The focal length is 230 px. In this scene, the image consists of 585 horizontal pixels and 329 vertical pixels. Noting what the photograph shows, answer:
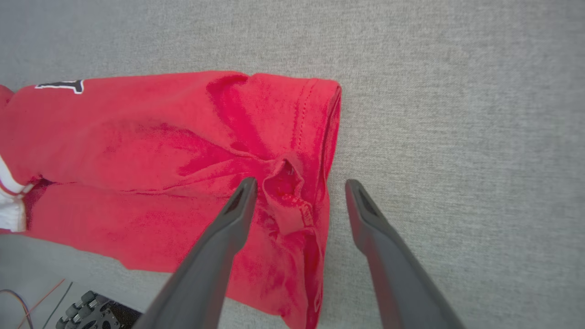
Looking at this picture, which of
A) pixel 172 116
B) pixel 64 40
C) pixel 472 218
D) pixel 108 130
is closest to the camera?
pixel 472 218

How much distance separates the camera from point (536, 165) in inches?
4.01

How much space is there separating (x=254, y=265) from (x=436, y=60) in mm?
154

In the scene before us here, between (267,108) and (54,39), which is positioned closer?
(267,108)

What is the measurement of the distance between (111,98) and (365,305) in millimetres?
221

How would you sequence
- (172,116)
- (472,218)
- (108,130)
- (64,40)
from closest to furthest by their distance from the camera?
(472,218), (172,116), (108,130), (64,40)

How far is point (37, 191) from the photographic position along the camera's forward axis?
190mm

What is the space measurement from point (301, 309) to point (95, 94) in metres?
0.213

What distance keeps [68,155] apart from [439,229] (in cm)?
25.5

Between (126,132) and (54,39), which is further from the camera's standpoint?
(54,39)

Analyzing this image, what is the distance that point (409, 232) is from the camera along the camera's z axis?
0.375 ft

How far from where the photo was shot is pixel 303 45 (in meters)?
0.137

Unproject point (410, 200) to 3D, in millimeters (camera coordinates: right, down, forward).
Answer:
(61, 19, 115)

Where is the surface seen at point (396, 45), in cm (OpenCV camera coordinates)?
(5.8, -6.6, 12.3)

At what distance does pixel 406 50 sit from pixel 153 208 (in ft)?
0.618

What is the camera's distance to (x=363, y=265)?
0.122 m

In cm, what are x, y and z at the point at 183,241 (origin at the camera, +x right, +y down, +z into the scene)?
(-7.3, 5.2, 15.0)

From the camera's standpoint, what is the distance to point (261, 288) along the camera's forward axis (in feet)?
0.438

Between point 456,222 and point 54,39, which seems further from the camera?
point 54,39

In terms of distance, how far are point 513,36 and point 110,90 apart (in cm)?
25.8

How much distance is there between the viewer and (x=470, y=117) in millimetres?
110

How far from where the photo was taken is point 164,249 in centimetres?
15.4

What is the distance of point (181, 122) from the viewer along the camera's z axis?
5.46 inches
